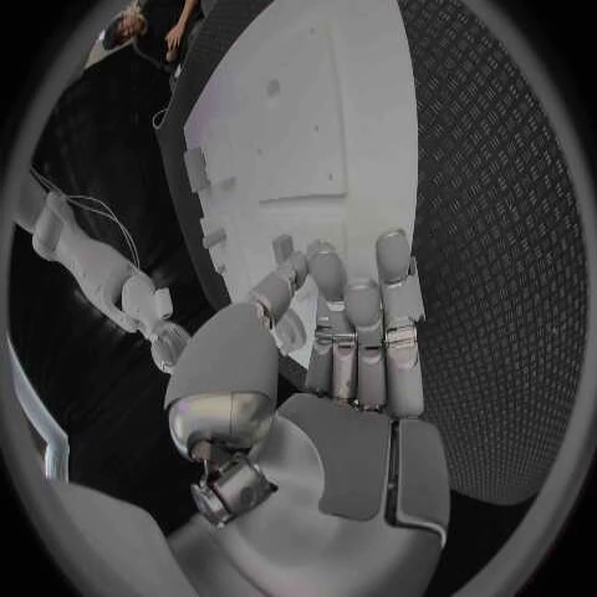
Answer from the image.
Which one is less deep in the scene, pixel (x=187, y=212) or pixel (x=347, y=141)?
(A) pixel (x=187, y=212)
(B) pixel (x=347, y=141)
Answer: B
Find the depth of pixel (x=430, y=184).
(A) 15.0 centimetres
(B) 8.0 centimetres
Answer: B
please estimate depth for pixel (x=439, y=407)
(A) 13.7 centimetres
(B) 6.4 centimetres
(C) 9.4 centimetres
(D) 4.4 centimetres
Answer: A
